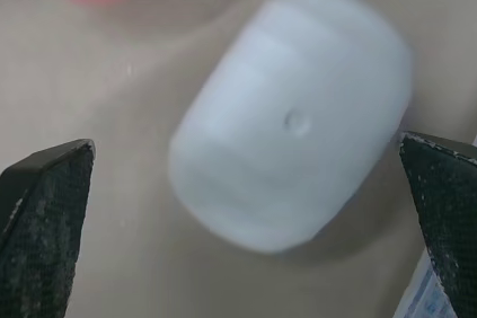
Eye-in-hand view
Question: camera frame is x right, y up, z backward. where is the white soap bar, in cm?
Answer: (1.7, -0.2, -9.0)

